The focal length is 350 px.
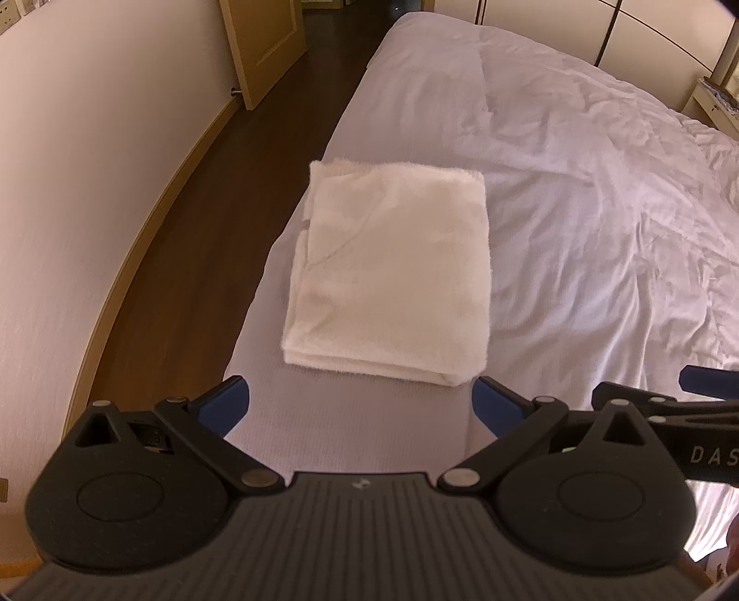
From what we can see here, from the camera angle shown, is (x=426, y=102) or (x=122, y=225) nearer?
(x=426, y=102)

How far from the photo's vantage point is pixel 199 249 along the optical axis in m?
1.18

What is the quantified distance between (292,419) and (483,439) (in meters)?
0.22

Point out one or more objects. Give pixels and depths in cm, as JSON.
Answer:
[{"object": "wooden door", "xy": [263, 41], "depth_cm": 137.3}, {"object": "pale wall", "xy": [84, 161], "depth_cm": 74.3}, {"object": "cream fleece garment", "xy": [391, 273], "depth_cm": 37.8}, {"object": "bed", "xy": [578, 208], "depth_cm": 49.6}]

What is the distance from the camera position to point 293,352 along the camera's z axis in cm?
36.0

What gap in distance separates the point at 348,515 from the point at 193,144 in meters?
1.64

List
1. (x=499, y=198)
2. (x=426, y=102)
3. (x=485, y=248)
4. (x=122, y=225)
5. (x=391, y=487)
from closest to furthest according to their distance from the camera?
1. (x=391, y=487)
2. (x=485, y=248)
3. (x=499, y=198)
4. (x=426, y=102)
5. (x=122, y=225)

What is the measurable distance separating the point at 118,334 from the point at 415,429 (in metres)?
1.16

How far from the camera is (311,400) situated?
1.195ft

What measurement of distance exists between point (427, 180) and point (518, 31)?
191.1cm

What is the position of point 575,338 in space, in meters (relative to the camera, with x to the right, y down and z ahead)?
(0.296, 0.056, 0.420)

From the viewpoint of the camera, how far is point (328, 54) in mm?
1835

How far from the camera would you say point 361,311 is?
35.9cm

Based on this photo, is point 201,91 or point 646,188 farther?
point 201,91

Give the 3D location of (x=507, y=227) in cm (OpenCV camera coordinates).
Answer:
(21.6, -10.8, 48.4)

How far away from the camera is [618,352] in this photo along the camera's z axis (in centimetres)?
41.2

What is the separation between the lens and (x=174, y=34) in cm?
88.2

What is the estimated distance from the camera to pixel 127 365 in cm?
97.8
